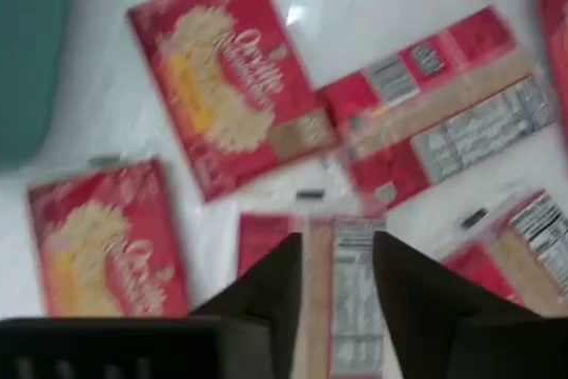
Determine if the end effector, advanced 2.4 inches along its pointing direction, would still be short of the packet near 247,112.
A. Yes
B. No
A.
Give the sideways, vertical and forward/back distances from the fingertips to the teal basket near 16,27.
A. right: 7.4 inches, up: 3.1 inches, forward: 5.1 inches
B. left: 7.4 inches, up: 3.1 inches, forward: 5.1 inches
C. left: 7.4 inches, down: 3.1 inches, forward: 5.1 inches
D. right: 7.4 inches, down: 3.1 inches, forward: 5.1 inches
B.
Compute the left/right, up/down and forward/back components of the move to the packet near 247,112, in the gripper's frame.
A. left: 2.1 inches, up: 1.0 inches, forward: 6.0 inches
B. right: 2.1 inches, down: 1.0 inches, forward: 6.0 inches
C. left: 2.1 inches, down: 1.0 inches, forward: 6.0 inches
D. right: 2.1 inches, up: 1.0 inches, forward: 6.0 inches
A.
